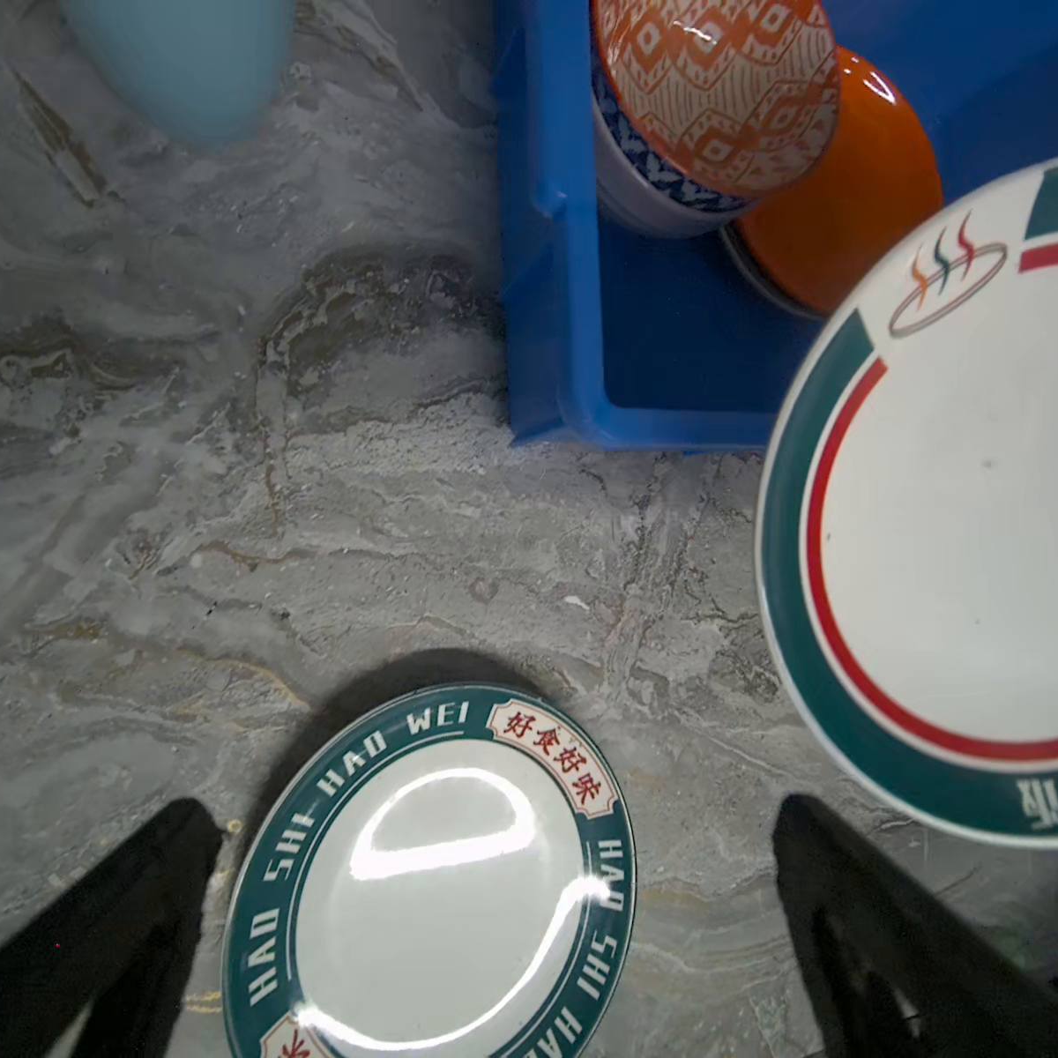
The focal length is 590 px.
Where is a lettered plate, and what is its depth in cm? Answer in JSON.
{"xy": [432, 909], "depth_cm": 25.7}
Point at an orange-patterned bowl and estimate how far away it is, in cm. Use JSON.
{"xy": [719, 75], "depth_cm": 28.0}
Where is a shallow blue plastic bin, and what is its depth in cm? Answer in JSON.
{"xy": [1008, 90], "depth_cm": 37.1}
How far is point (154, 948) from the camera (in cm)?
8.8
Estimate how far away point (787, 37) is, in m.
0.263
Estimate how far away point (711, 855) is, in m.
0.321
